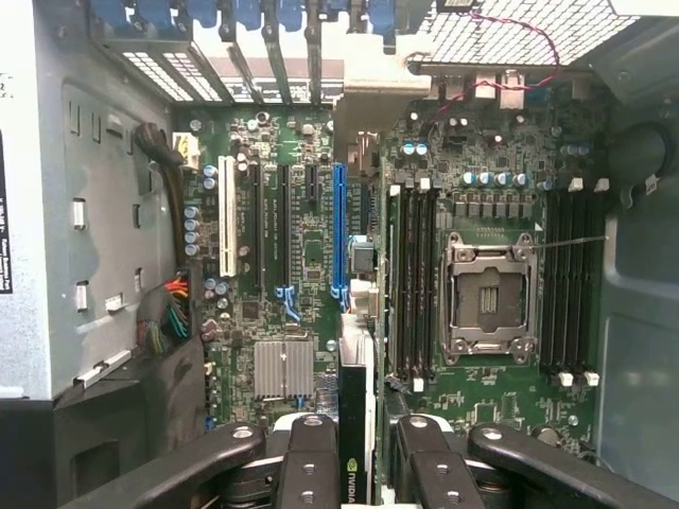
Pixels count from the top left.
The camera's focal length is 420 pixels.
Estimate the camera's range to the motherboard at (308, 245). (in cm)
31.4 centimetres
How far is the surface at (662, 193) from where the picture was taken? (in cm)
27.1 centimetres
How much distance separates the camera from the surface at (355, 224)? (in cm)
31.3 centimetres
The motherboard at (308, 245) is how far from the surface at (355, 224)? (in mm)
39 millimetres
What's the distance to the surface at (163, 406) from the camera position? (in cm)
22.4 centimetres
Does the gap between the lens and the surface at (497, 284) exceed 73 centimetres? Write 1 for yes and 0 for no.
0
